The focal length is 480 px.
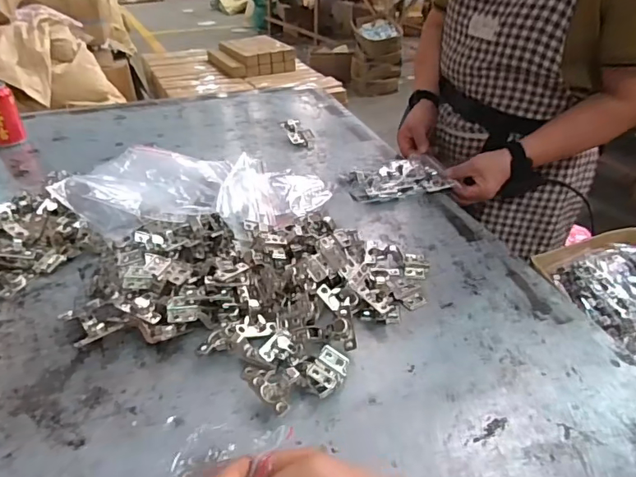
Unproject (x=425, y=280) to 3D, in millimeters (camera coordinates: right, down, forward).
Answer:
(138, 54, 620)

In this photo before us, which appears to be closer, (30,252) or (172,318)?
(172,318)

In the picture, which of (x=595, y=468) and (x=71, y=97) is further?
(x=71, y=97)

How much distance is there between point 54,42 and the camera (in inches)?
80.12

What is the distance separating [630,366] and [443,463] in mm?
248

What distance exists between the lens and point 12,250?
64.1cm

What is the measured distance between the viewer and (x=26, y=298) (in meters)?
0.61

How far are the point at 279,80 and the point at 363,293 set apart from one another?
2257 millimetres

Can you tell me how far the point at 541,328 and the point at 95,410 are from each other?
485 millimetres

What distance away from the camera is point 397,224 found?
73.2cm

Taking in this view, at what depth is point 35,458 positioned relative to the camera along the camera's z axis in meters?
0.43

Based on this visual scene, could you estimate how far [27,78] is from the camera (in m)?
1.95

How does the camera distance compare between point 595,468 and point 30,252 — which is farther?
point 30,252

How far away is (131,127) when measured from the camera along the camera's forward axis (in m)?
1.07

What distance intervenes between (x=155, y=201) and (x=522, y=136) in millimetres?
615

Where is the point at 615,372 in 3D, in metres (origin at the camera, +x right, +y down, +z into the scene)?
(0.312, 0.140, 0.507)

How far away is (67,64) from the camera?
2.08m

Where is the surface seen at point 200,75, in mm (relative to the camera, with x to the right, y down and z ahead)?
(-676, -935, 2768)

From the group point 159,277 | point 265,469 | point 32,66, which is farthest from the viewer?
point 32,66

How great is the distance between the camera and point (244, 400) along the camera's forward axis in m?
0.48

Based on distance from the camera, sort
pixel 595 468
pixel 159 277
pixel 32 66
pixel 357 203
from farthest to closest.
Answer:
1. pixel 32 66
2. pixel 357 203
3. pixel 159 277
4. pixel 595 468

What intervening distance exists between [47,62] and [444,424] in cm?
219.1

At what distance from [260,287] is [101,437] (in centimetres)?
22.4
